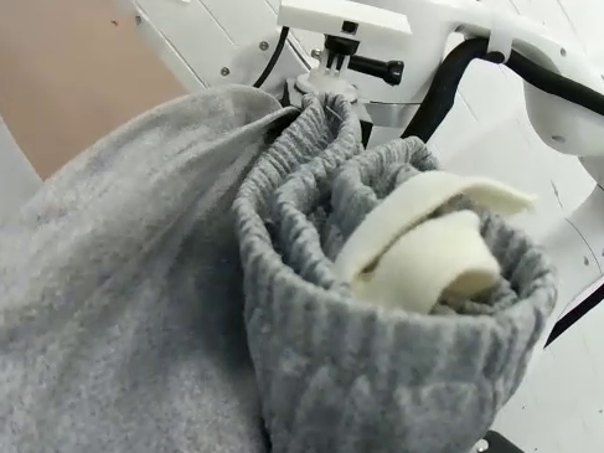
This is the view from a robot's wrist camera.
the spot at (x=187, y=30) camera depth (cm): 146.9
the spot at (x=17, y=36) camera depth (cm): 36.8
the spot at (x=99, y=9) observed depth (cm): 57.7
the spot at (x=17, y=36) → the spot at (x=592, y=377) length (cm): 245.7
